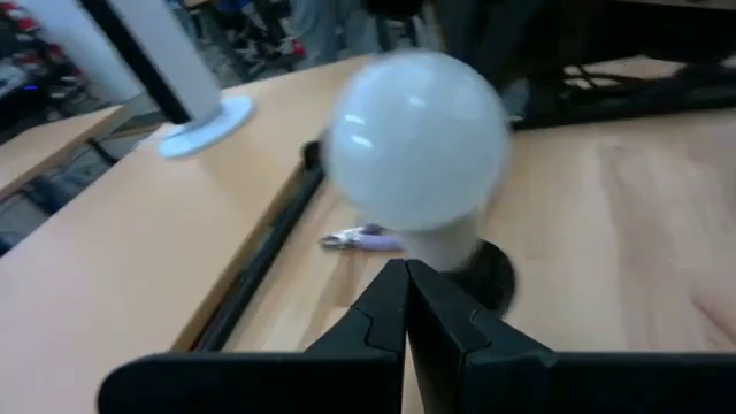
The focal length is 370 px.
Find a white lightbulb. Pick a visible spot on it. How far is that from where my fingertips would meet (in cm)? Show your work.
Where the fingertips would meet: at (405, 275), depth ≈ 11.0 cm
White lightbulb: at (418, 148), depth ≈ 10.8 cm
Forward = object depth - fingertip depth = 10.8 - 11.0 = -0.2 cm
Right of the fingertips ≈ 0.3 cm
Down from the fingertips ≈ -3.7 cm
Total distance = √(forward² + right² + down²) = √((-0.2)² + 0.3² + (-3.7)²) = 3.7 cm
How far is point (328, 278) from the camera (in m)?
0.48
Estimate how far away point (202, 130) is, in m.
1.01
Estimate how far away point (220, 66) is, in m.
3.30
